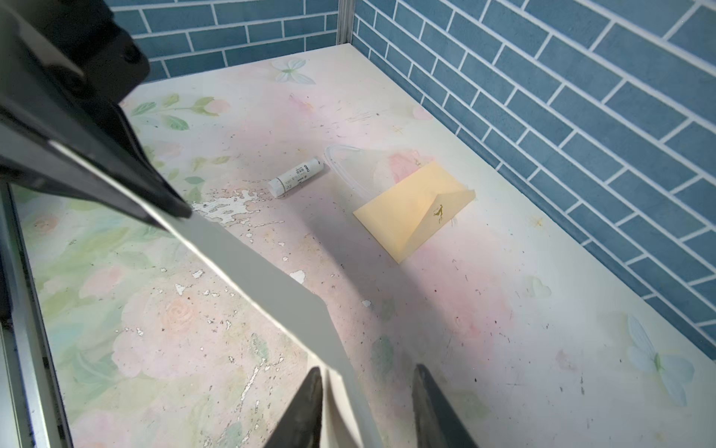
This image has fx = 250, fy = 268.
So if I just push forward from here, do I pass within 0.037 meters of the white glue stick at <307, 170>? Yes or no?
no
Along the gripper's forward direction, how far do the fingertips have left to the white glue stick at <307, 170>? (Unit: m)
about 0.359 meters
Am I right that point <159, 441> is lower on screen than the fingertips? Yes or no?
yes
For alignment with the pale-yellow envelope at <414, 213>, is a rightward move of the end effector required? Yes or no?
yes
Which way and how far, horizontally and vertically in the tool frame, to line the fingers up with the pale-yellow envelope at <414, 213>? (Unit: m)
right: 0.093 meters, then down: 0.082 meters
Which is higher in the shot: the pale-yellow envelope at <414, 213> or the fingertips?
the pale-yellow envelope at <414, 213>
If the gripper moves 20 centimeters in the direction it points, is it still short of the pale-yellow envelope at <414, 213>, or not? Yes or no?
yes
